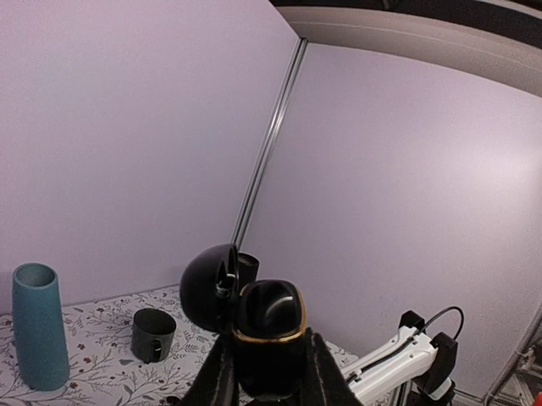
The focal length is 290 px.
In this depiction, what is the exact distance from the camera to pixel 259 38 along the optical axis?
0.801 meters

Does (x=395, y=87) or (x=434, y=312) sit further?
(x=395, y=87)

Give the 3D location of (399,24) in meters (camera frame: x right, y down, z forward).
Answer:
(0.936, -1.248, 1.661)

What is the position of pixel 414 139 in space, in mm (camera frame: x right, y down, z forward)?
(431, -175, 765)

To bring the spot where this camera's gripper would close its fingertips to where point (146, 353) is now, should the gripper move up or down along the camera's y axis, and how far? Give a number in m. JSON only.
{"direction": "down", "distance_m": 0.258}

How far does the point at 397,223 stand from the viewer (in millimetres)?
783

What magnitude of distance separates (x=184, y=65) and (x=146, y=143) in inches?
8.24

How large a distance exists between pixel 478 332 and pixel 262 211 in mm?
825

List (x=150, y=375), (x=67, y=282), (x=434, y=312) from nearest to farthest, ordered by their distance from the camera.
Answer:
(x=150, y=375) → (x=67, y=282) → (x=434, y=312)

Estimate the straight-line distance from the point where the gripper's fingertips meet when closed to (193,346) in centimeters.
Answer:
61.7

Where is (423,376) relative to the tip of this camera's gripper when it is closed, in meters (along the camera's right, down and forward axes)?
(0.219, 0.200, 0.221)

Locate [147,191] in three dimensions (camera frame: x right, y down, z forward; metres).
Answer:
(-0.297, -0.019, 0.670)

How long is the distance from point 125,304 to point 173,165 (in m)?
0.388

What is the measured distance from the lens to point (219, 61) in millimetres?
712

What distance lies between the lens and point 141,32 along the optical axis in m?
0.503

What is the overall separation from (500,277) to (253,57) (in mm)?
977

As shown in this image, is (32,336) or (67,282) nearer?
(32,336)

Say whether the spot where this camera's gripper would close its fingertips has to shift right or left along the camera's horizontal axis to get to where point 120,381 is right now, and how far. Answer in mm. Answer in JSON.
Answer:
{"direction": "left", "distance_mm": 275}

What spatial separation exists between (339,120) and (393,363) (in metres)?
0.760

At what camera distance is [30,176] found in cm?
41.5

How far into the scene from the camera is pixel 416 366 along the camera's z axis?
287 mm

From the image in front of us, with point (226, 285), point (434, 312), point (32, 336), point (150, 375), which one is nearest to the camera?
point (226, 285)

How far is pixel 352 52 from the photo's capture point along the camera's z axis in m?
0.872

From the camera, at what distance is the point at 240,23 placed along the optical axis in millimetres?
716

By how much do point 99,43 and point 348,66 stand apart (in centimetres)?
75.6

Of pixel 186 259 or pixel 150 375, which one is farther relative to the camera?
pixel 186 259

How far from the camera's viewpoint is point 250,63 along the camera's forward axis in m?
0.810
